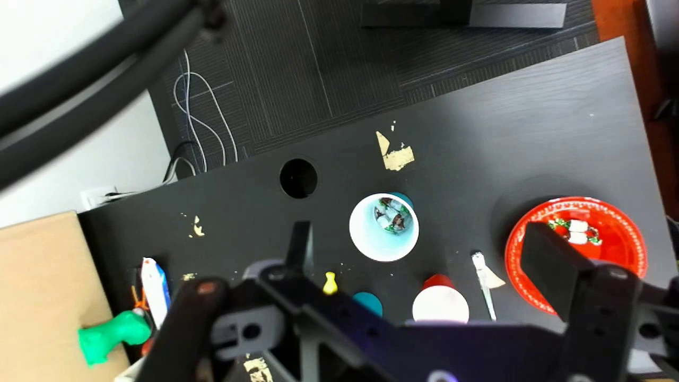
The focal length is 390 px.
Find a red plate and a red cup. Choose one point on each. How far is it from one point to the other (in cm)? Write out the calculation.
Red plate: at (621, 250), depth ≈ 54.9 cm
Red cup: at (437, 281), depth ≈ 59.8 cm
Offset in the image plane ≈ 25.3 cm
Depth offset = 59.8 − 54.9 = 4.9 cm
Straight-line distance = √(offset in the image plane² + depth offset²) = √(25.3² + 4.9²) = 25.8 cm
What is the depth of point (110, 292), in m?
0.860
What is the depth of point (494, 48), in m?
1.250
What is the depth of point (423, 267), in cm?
66.2
